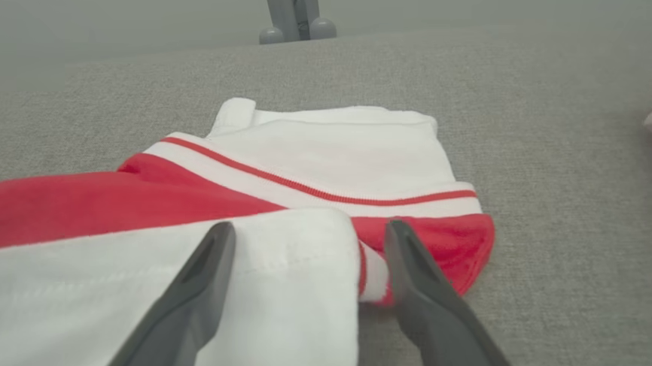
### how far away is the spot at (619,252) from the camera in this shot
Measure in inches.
5.5 in

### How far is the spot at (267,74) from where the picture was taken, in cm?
24.6 cm

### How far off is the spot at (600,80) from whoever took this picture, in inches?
8.3 in

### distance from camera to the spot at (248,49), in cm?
27.6 cm

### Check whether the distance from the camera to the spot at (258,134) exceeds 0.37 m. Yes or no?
no

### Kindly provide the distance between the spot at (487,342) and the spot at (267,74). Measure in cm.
21.5 cm

